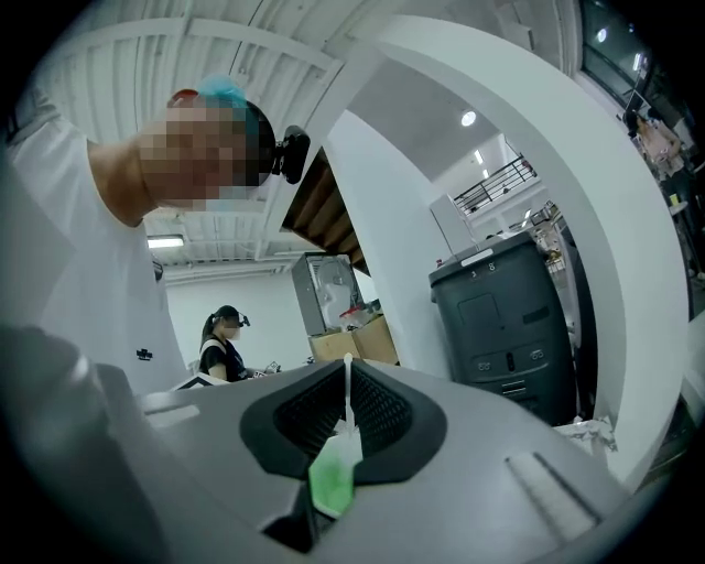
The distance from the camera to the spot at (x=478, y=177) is 3.90 metres.
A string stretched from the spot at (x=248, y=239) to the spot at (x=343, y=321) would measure 2.18 metres.
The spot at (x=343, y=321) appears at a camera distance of 1.30 metres.
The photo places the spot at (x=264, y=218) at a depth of 1.84 metres.
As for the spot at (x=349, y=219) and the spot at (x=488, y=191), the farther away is the spot at (x=488, y=191).
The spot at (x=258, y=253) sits 2.43 metres from the camera.
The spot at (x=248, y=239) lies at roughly 2.40 metres from the camera.
